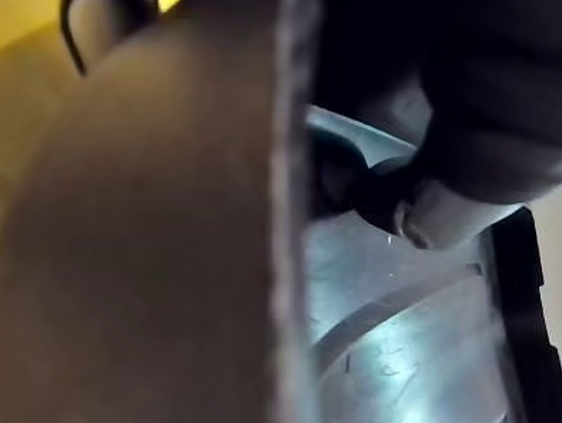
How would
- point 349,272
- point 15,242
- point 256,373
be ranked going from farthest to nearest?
point 349,272 → point 15,242 → point 256,373

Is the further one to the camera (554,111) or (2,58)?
(2,58)

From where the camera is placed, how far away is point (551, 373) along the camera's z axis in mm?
223

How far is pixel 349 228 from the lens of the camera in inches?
4.32

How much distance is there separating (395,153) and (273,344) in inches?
2.80

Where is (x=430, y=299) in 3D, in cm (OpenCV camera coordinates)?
(4.6, 2.7, 13.6)

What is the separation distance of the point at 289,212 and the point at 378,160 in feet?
0.19

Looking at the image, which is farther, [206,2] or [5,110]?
[5,110]

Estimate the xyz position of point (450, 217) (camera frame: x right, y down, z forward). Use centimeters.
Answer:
(2.9, 0.1, 7.8)

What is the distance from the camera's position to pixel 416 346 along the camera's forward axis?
12.7 cm

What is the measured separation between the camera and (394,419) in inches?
4.49

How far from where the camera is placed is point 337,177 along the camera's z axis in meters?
0.10

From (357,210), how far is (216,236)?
0.216ft

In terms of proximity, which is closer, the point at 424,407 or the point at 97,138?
the point at 97,138

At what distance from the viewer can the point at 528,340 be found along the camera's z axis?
0.21 meters

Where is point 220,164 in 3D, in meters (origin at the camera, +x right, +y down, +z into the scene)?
(-0.006, -0.004, 0.045)

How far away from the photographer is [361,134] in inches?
3.83

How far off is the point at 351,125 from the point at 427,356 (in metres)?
0.07

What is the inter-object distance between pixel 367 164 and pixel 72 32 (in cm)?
5.8

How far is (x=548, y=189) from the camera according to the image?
6.8 centimetres

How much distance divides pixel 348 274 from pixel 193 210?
0.230 ft

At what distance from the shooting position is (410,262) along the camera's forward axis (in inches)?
5.15

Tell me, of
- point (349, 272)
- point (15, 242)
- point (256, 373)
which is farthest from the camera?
point (349, 272)
